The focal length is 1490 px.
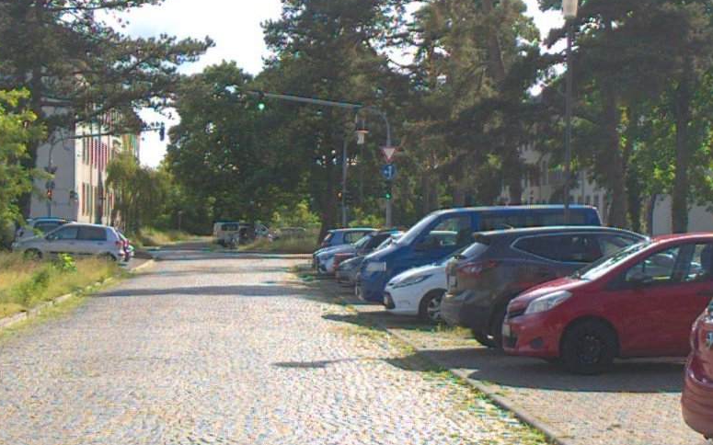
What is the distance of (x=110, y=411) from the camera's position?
39.2 feet

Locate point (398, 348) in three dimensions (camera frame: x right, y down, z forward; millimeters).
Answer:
(569, 1611, 19830)

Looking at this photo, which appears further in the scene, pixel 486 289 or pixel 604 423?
pixel 486 289

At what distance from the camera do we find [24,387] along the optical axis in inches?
546

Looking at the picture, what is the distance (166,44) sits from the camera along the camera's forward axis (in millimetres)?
71050

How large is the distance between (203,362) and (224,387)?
2524mm

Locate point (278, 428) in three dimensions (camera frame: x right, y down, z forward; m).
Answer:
(-0.58, 1.44, 10.87)

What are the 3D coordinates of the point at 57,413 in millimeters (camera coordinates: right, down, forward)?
(-2391, 1456, 11824)

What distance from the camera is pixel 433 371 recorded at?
16628 mm

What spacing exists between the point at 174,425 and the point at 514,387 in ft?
15.3

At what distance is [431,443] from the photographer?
10.5 m

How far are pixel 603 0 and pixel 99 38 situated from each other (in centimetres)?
3081

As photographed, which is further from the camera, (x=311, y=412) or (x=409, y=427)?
(x=311, y=412)

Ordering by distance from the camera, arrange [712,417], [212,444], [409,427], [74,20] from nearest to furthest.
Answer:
[712,417] < [212,444] < [409,427] < [74,20]

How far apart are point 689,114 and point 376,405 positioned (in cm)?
5310

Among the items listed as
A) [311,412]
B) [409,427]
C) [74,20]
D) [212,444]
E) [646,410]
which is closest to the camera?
[212,444]

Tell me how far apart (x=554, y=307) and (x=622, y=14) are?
39450 mm

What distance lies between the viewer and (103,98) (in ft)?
223

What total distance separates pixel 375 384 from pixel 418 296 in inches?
427

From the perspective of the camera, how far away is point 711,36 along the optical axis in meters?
52.2

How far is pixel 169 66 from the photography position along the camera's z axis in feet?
230

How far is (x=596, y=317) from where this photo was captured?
16.3 metres
